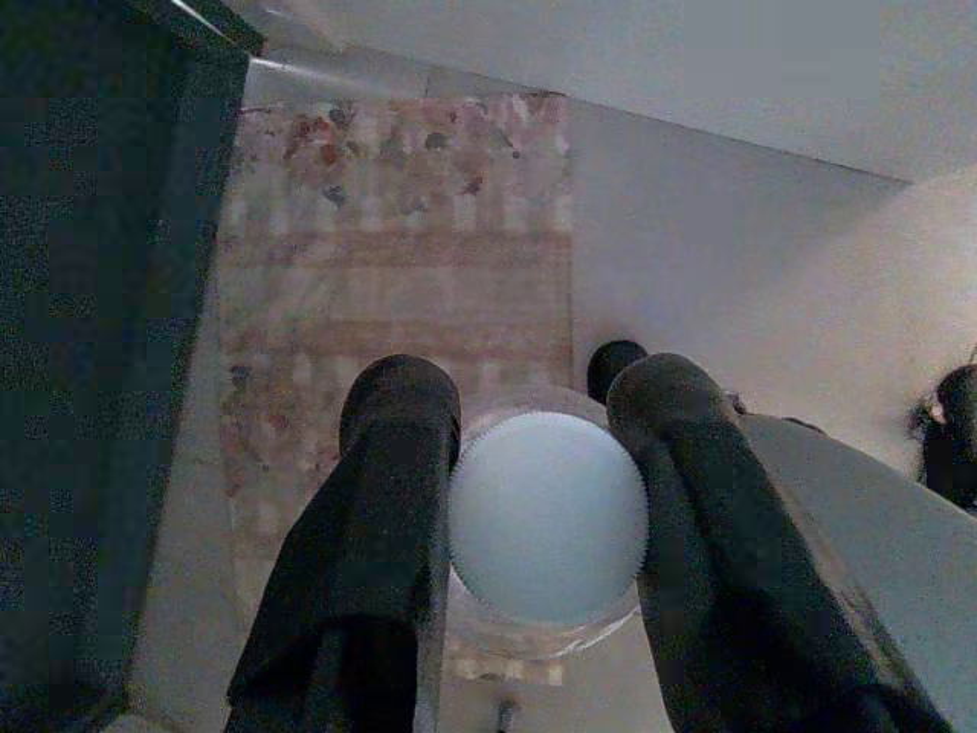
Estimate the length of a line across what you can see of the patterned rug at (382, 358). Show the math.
Physical span ≈ 37.6 cm
Opposite edges: (223, 363), (569, 354)
Apparent span = √((569 − 223)² + (363 − 354)²) = 346 px
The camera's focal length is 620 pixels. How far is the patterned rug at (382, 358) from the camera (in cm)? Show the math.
Distance = focal length × physical span ÷ apparent span = 620 × 37.6 ÷ 346 = 67.4 cm
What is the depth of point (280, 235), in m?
0.650
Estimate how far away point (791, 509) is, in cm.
6.6
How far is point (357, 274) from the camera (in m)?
0.646
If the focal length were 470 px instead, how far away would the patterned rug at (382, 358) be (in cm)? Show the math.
Distance = focal length × physical span ÷ apparent span = 470 × 37.6 ÷ 346 = 51.1 cm
